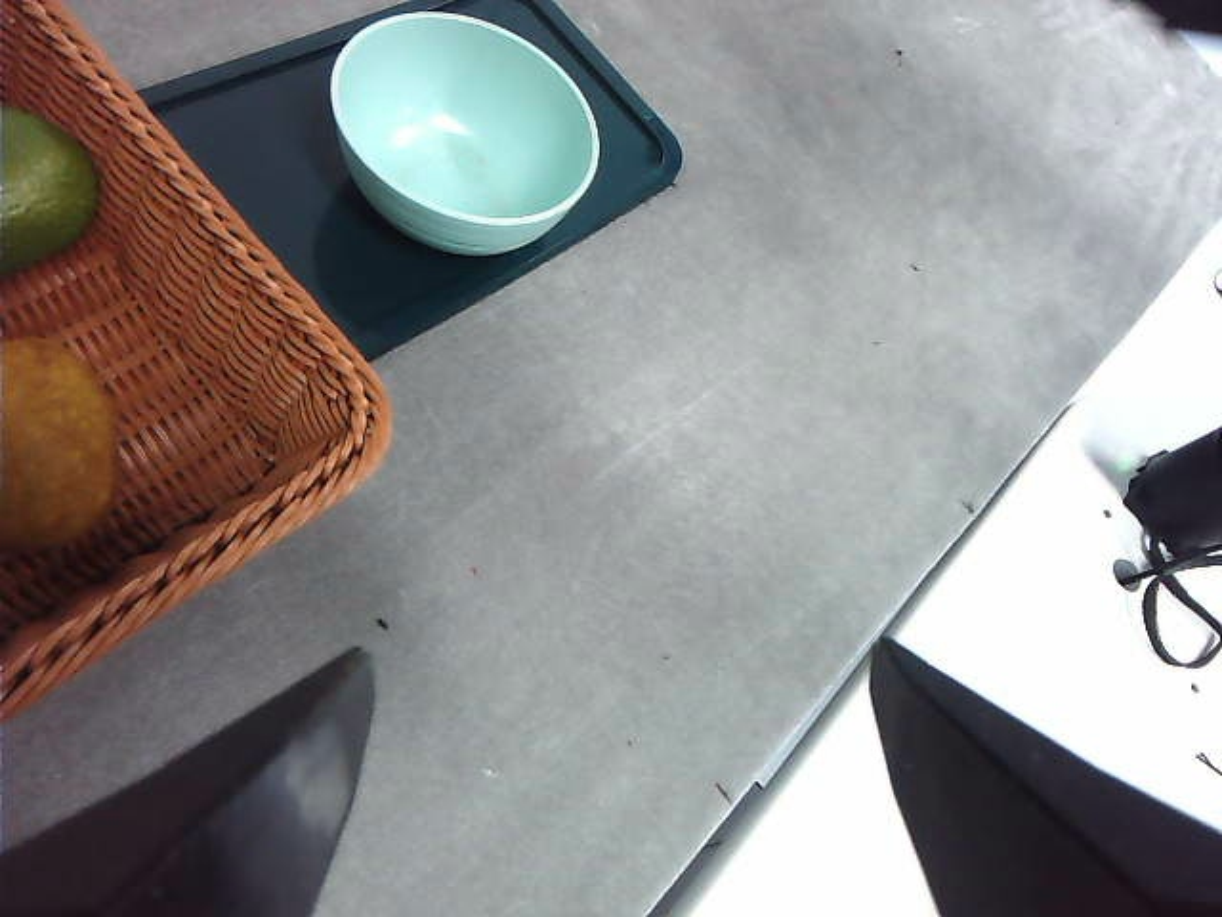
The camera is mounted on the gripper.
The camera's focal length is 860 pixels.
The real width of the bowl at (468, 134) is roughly 12.0cm.
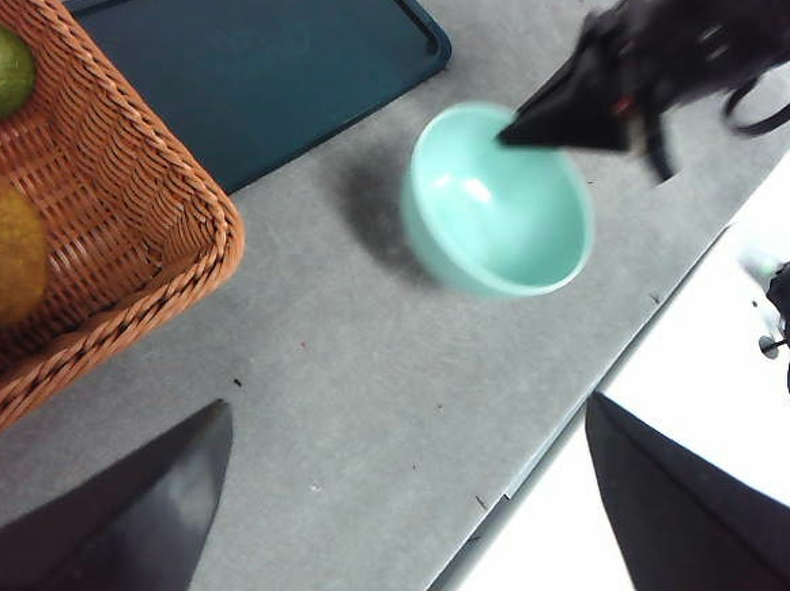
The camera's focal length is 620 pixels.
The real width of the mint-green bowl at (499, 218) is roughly 12.6cm.
